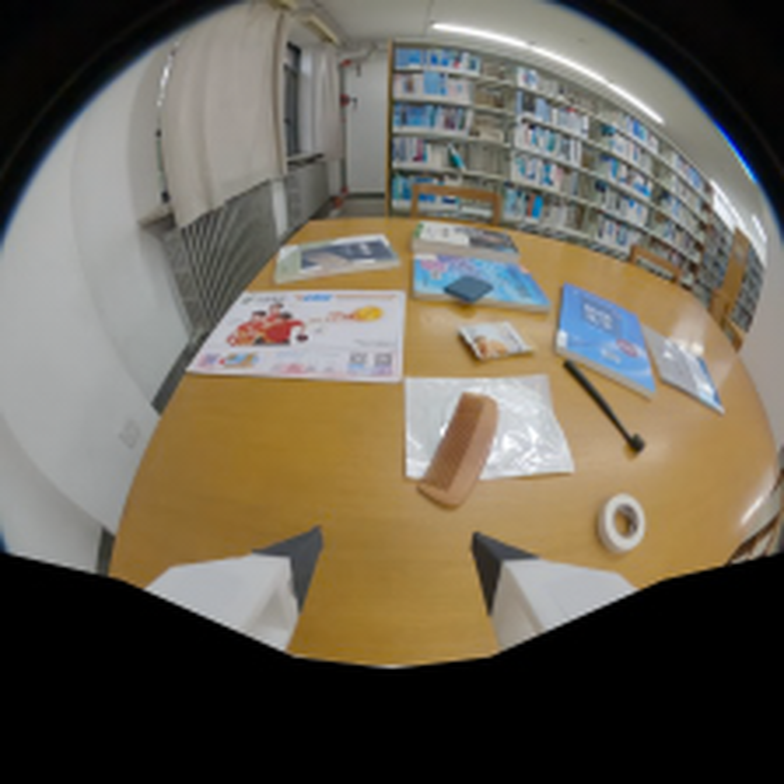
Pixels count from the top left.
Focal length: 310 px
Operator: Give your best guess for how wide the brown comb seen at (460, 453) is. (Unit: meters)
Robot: 0.046 m
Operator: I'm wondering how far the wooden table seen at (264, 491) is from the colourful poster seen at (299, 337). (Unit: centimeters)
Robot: 23.8 cm
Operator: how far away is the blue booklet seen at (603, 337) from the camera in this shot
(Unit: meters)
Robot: 0.437 m
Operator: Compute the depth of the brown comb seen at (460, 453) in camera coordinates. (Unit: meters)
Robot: 0.295 m
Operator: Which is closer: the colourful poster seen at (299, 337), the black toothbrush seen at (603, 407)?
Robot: the black toothbrush
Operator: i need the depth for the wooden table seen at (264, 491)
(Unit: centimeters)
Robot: 26.6 cm
